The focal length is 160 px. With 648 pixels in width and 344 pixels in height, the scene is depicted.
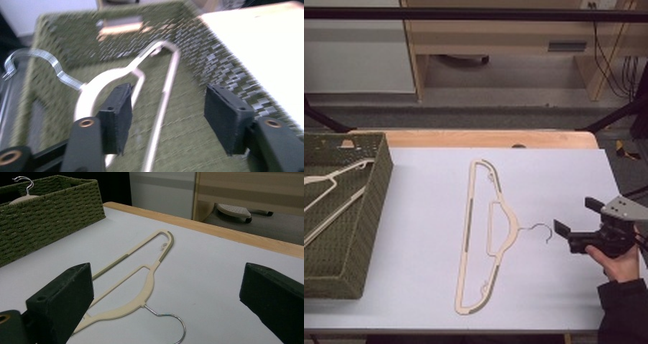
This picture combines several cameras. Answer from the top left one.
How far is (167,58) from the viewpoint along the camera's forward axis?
366 mm

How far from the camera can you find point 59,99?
0.828 ft

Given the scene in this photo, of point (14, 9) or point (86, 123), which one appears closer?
point (86, 123)

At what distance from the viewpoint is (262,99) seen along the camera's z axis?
0.589 ft

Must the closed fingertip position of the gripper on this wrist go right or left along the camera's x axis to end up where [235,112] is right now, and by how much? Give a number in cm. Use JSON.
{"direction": "right", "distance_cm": 2.8}

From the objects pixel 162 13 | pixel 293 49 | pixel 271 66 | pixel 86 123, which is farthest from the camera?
pixel 293 49

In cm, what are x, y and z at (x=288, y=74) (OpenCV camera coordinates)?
(31.6, -2.8, 35.8)

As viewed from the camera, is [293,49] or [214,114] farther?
[293,49]

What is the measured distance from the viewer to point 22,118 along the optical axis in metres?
0.147

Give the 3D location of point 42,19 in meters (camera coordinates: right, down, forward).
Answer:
(-0.173, -0.105, 0.244)

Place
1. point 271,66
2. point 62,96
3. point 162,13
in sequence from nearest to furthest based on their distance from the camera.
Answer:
point 62,96 < point 162,13 < point 271,66

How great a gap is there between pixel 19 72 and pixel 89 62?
1231mm

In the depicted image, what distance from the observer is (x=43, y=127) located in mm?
187

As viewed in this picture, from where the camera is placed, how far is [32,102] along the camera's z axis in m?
0.169

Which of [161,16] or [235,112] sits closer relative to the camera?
[235,112]

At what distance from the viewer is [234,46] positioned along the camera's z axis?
41.3cm

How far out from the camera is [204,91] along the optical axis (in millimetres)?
299

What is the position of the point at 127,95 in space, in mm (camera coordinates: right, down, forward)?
(-14, 5, 88)

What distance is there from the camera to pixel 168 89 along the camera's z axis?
1.012 feet

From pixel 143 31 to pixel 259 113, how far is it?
9.84 inches

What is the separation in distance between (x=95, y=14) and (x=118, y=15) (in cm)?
4.0

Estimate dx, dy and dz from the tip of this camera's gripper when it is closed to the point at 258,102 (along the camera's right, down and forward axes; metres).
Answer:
(0.118, 0.013, 0.072)

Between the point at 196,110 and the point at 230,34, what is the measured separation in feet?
0.957

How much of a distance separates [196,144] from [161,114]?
0.242 feet

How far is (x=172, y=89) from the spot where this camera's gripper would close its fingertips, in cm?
20.2

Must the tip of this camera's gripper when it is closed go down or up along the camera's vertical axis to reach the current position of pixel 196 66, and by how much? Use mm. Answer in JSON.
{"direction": "up", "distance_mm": 46}

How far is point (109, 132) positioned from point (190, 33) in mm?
275
